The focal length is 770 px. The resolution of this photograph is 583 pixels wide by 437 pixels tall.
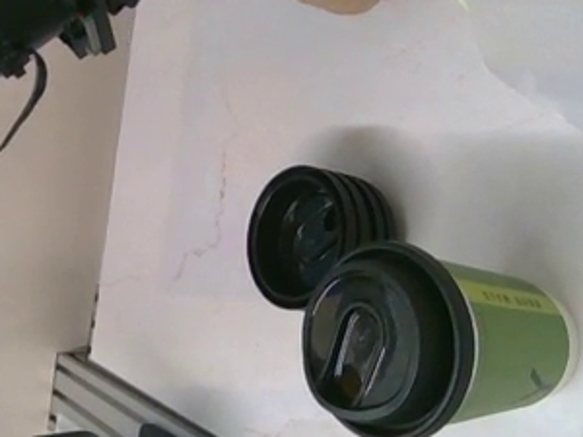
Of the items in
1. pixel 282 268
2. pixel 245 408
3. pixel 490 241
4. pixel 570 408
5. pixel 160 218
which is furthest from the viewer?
pixel 160 218

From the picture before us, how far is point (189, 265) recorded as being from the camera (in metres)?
0.667

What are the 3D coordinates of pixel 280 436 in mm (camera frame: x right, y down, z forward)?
(-9, 157, 557)

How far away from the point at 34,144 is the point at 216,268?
309 mm

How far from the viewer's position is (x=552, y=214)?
0.418 meters

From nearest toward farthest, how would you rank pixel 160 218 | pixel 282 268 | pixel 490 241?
pixel 490 241, pixel 282 268, pixel 160 218

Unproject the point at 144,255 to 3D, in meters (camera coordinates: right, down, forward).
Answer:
(-0.142, 0.036, 0.729)

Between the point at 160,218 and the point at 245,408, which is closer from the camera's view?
the point at 245,408

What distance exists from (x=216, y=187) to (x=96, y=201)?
276 millimetres

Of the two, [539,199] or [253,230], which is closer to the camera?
[539,199]

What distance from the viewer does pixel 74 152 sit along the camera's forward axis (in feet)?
2.777

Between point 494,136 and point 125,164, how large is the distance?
17.09 inches

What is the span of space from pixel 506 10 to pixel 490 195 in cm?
31.7

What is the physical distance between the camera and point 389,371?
1.088 feet

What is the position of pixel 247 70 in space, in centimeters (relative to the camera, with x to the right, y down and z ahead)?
(-3.7, -12.1, 63.0)

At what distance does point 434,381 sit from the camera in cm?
32.4

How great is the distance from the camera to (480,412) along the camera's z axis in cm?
35.8

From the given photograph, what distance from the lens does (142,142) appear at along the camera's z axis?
75.2 centimetres

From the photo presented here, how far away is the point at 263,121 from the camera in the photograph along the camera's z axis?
608 mm

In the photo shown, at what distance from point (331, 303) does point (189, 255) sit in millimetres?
325

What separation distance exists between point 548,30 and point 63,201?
76.9 cm

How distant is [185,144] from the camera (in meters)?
0.690

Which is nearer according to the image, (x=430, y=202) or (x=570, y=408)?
(x=570, y=408)
